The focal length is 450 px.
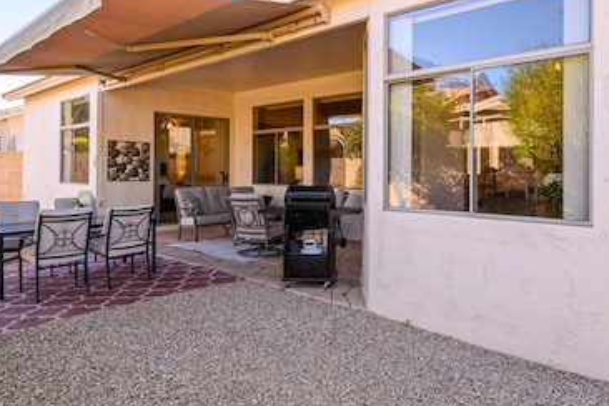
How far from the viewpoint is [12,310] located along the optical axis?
5.18 meters

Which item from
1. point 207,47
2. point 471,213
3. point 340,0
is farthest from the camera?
point 207,47

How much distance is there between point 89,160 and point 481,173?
9221 millimetres

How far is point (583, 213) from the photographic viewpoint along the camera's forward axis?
3.12 meters

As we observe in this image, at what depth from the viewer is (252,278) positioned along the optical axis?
20.1 ft

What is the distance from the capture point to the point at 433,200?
13.5 feet

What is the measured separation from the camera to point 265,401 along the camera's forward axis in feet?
9.99

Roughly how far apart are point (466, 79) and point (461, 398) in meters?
2.51

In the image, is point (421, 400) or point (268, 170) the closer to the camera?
point (421, 400)

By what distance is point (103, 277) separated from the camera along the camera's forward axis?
659 centimetres

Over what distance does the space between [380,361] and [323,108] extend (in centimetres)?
695

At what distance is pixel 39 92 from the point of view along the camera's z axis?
12.5 metres

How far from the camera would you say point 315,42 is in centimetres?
623

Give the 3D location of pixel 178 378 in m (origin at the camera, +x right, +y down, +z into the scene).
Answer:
(-0.83, 1.18, 3.43)

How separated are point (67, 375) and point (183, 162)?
8181 millimetres

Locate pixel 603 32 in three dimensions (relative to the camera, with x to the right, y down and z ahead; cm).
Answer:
(209, -119, 283)

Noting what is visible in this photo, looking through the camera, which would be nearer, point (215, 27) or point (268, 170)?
point (215, 27)

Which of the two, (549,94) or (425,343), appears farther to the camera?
(425,343)

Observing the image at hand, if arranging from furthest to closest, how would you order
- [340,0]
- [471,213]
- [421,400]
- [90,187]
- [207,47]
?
[90,187]
[207,47]
[340,0]
[471,213]
[421,400]

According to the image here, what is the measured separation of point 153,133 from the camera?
10.8 metres

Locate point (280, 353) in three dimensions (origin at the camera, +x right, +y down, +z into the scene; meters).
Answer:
(-0.16, 1.16, 3.78)

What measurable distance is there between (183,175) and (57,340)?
7392mm

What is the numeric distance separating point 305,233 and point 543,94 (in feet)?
10.4
